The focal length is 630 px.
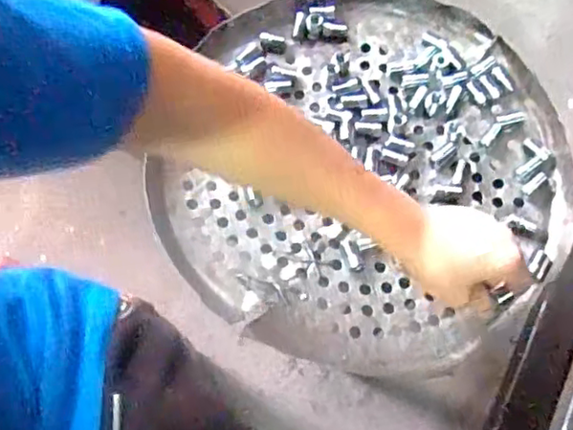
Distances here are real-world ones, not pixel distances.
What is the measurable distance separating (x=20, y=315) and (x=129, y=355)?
0.268 feet

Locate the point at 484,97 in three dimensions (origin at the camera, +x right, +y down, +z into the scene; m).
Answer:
(0.199, -0.118, 0.633)

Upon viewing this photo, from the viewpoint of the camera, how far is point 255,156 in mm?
380

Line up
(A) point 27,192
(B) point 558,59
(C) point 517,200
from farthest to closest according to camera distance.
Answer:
(B) point 558,59
(A) point 27,192
(C) point 517,200

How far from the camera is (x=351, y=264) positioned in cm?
57.2

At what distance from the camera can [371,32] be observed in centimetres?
66.5

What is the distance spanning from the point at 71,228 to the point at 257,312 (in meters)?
0.57

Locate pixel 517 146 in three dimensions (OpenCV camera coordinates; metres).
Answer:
(0.225, -0.067, 0.616)

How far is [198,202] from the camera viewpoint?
582mm

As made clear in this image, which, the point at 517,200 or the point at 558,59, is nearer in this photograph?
the point at 517,200

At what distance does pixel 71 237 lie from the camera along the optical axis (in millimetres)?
985

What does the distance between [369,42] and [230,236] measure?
0.26 m

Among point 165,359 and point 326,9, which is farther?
point 326,9

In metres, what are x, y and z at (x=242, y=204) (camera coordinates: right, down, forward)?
(-0.041, -0.010, 0.590)

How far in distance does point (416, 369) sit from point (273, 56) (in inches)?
13.42

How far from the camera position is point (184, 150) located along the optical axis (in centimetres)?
36.8

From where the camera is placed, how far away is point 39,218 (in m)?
0.97

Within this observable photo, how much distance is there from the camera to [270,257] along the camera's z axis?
0.57 meters

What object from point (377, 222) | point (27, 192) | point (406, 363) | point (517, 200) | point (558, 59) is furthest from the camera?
point (558, 59)

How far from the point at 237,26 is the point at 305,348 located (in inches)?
13.85

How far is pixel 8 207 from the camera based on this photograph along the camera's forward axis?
957 millimetres

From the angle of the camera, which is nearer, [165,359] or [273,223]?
[165,359]

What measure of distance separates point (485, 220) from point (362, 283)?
13.6 centimetres
